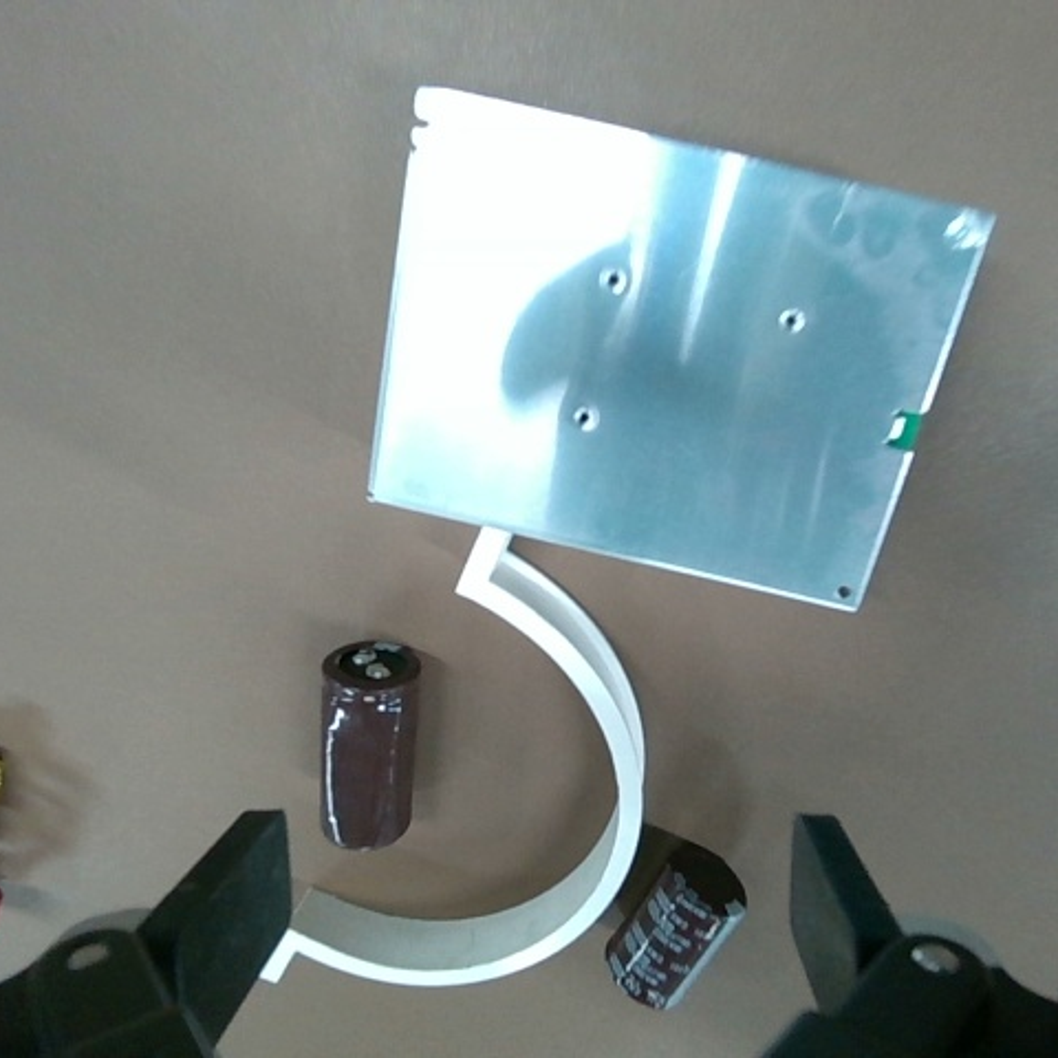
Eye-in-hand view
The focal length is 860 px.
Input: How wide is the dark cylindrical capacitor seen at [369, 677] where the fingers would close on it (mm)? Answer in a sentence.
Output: The span of the dark cylindrical capacitor seen at [369, 677] from edge to edge is 27 mm.
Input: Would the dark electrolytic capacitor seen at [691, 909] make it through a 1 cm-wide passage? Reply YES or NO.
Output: NO.
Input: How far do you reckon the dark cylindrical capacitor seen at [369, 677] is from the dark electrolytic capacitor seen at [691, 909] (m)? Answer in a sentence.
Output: Going straight from the dark cylindrical capacitor seen at [369, 677] to the dark electrolytic capacitor seen at [691, 909] covers 0.124 m.
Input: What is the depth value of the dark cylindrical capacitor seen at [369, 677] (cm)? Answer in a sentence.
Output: Seen from the camera, the dark cylindrical capacitor seen at [369, 677] lies at a depth of 26.1 cm.
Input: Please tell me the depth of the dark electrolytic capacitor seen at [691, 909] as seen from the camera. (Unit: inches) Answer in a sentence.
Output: The dark electrolytic capacitor seen at [691, 909] sits 10.6 in from the camera.
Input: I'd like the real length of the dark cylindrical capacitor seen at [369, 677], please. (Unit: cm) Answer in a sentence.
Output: Measured end to end, the dark cylindrical capacitor seen at [369, 677] is approximately 6.6 cm.
